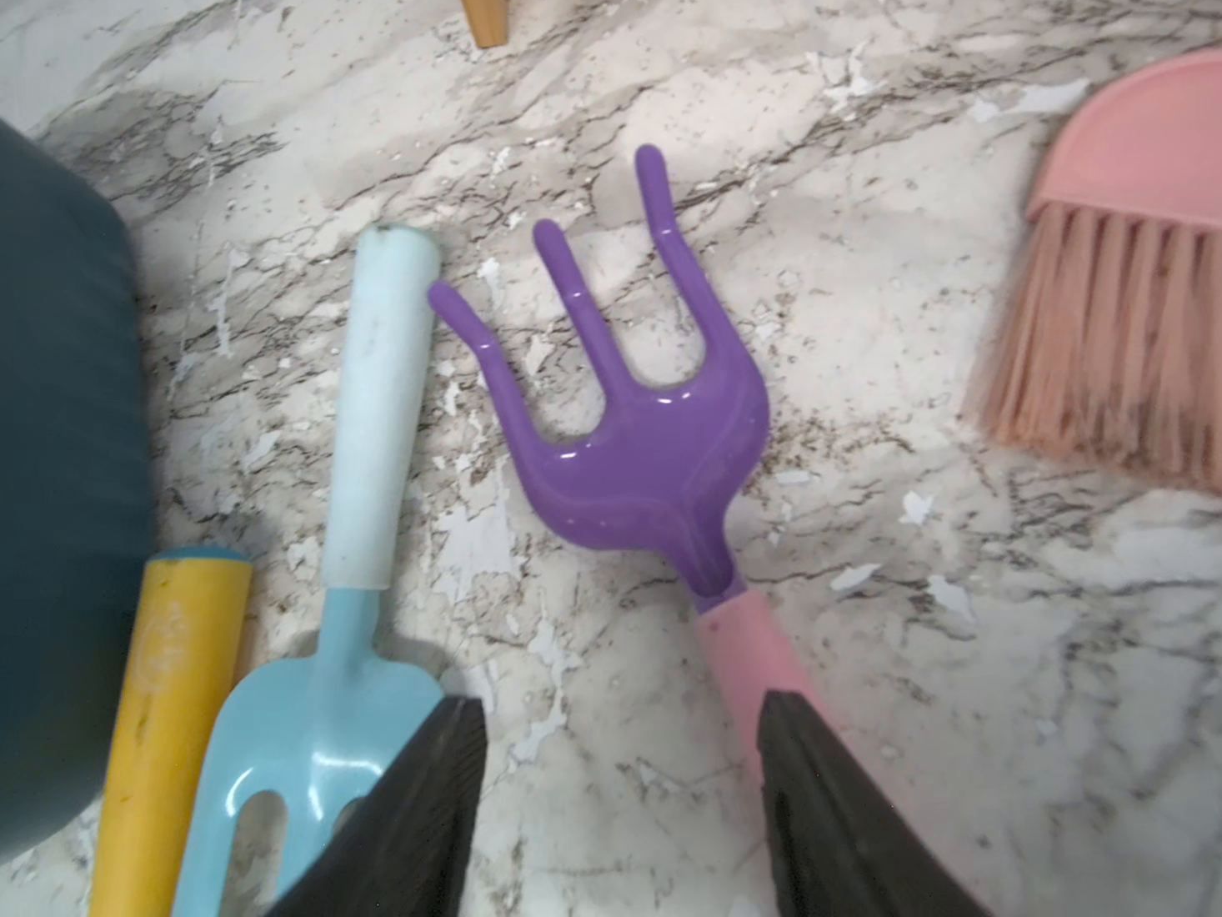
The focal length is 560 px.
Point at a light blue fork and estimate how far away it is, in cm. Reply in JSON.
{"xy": [372, 438], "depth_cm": 15.8}
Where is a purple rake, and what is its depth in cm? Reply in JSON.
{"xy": [644, 428], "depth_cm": 15.3}
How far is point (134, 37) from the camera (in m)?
0.276
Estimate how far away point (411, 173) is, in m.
0.208
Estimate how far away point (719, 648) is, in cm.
12.5
